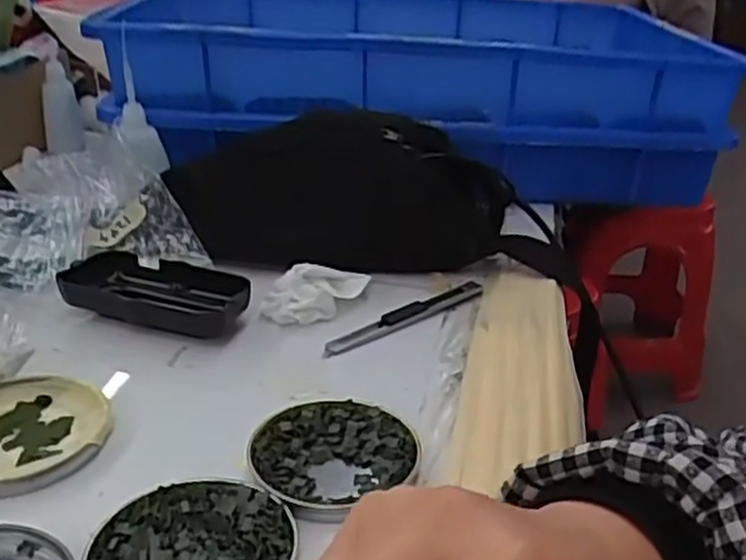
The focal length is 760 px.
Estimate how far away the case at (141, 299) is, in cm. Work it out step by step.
Opposite edges: (57, 272), (242, 312)
Actual size across the view: about 11.5 cm
Apparent size = sqrt((242 - 57)^2 + (312 - 272)^2) = 189 px
Depth = focal length * actual size / apparent size = 760 * 11.5 / 189 = 46.2 cm
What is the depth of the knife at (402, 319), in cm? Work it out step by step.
Opposite edges: (323, 351), (483, 286)
Actual size across the view: about 11.1 cm
Apparent size = sqrt((483 - 323)^2 + (351 - 286)^2) = 173 px
Depth = focal length * actual size / apparent size = 760 * 11.1 / 173 = 48.8 cm
